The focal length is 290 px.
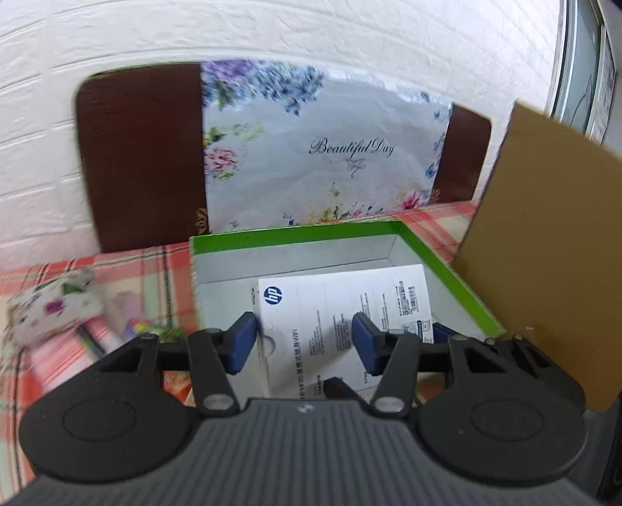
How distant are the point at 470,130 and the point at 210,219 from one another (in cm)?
59.4

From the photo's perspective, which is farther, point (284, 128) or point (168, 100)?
point (284, 128)

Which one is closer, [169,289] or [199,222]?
[169,289]

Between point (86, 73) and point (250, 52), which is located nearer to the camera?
point (86, 73)

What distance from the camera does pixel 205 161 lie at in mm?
350

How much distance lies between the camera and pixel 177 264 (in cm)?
35.6

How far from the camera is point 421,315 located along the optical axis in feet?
0.561

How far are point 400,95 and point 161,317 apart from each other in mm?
484

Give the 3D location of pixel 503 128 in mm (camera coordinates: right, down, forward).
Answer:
(580, -354, 637)

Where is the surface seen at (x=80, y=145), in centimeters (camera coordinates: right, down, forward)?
(-27.7, -13.2, 26.5)

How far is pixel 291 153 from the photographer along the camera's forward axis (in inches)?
15.88

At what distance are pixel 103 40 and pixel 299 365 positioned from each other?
0.395 m

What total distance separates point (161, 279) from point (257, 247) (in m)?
0.130

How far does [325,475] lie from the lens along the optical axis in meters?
0.040

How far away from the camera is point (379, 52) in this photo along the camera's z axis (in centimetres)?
38.2

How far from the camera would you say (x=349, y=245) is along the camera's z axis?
14.87 inches

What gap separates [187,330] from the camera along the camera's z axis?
0.274m

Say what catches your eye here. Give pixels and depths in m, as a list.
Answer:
- open green-rimmed box (296, 232): 0.336 m
- white HP box (342, 315): 0.156 m
